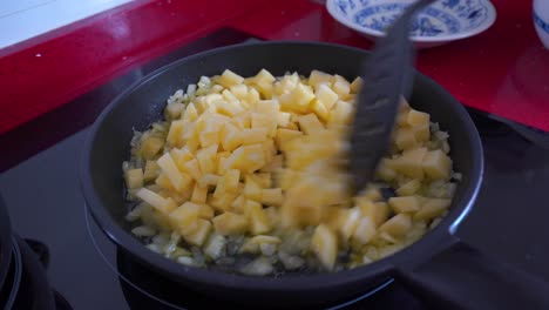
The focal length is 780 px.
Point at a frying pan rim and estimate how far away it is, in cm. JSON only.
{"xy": [269, 281], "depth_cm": 47.4}
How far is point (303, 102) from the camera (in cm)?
67.4
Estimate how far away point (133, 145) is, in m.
0.665
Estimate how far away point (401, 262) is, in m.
0.469
